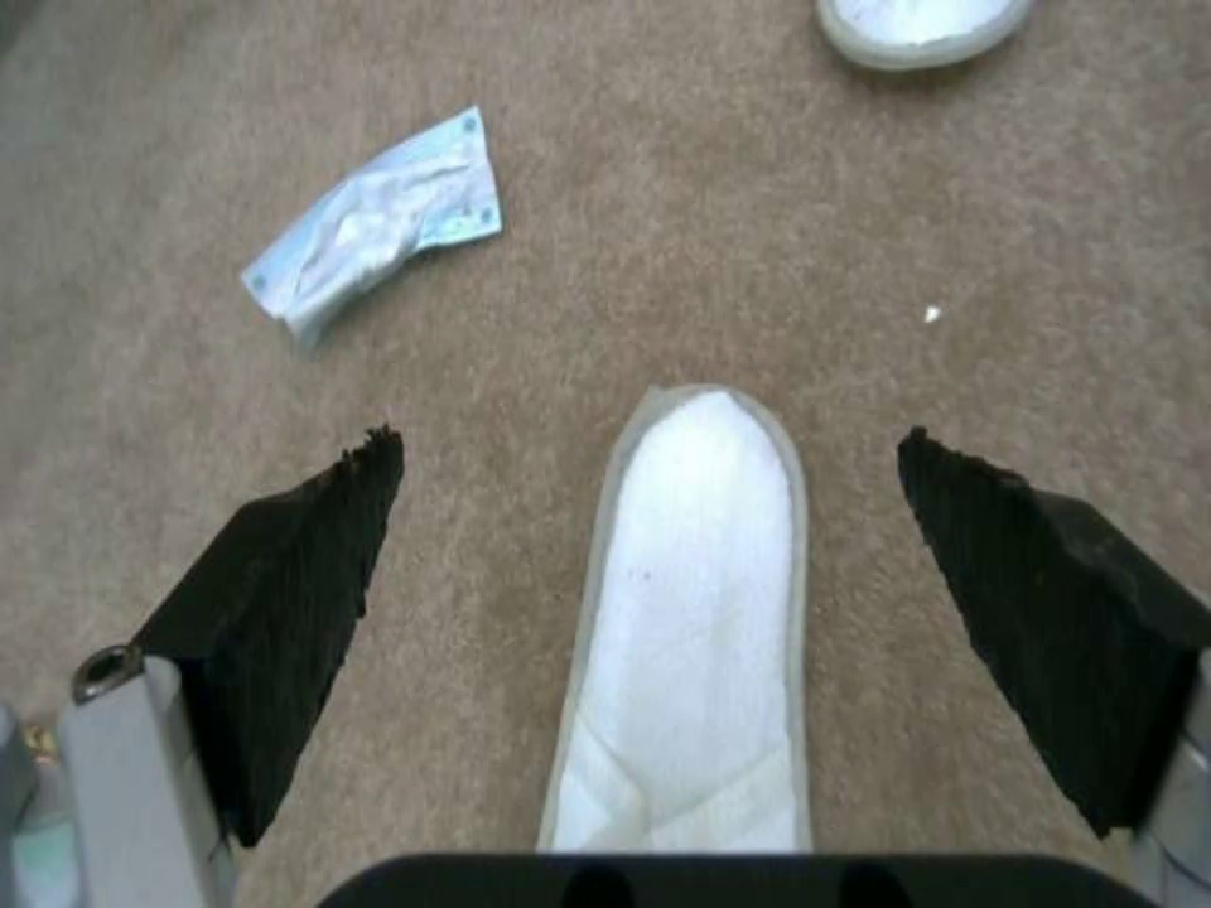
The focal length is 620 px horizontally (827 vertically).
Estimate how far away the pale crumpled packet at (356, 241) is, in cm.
36.7
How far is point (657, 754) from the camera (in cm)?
21.4
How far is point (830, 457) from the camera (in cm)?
27.3
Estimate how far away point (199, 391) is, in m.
0.395
